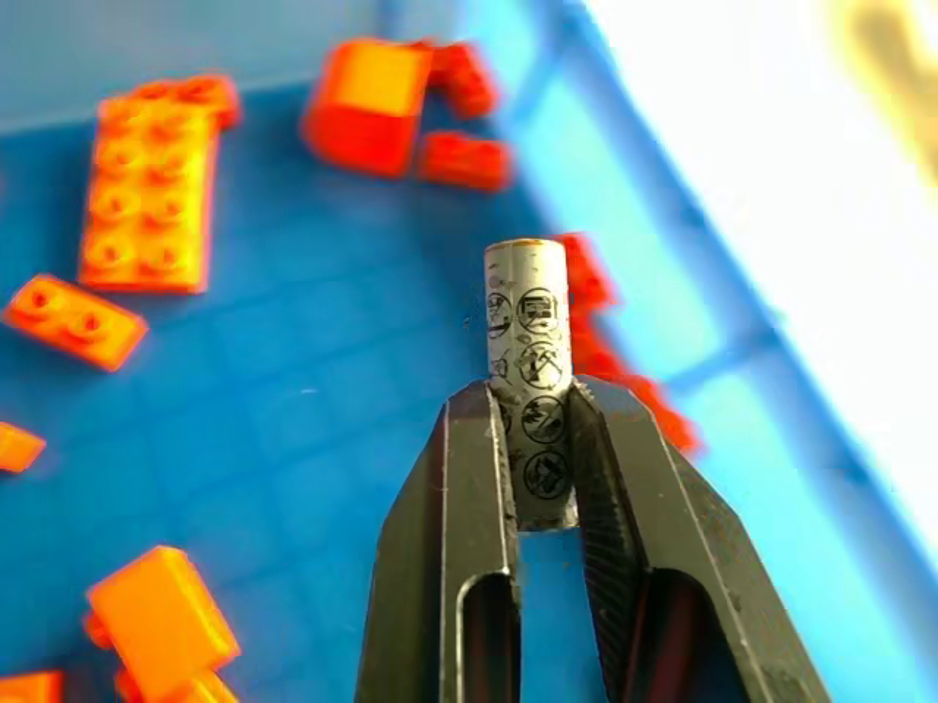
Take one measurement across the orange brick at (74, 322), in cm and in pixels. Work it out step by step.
Actual size ≈ 1.7 cm
Opposite edges: (62, 351), (88, 293)
Size in the image = sqrt((88 - 62)^2 + (351 - 293)^2) = 64 px
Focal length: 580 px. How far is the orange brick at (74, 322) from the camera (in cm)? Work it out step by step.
Distance = focal length * actual size / size in the image = 580 * 1.7 / 64 = 15.4 cm
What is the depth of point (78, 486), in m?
0.150
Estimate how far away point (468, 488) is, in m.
0.067
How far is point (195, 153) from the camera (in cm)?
18.3
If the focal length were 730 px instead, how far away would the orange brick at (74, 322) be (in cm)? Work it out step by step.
Distance = focal length * actual size / size in the image = 730 * 1.7 / 64 = 19.4 cm
